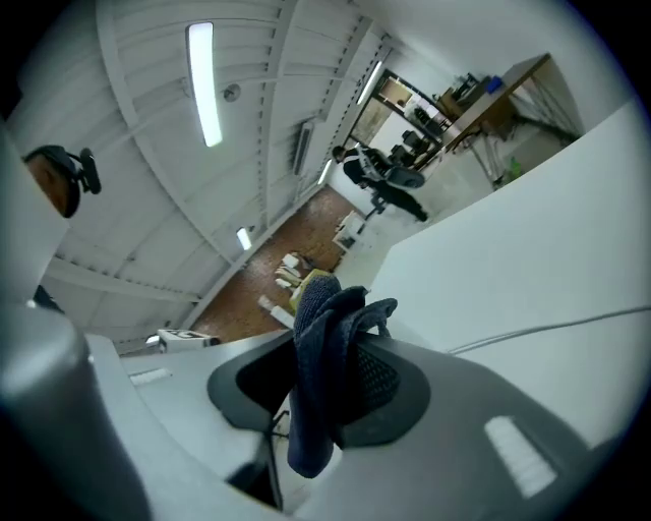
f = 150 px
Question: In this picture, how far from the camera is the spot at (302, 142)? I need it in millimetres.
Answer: 2903 millimetres

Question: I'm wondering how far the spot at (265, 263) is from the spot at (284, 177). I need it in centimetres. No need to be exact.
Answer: 260 centimetres

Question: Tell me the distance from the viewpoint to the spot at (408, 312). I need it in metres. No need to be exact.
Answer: 0.26 metres

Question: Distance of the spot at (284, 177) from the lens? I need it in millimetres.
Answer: 3839 millimetres

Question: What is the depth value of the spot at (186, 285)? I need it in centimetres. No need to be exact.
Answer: 299 centimetres

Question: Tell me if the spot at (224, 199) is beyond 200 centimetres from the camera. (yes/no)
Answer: Yes

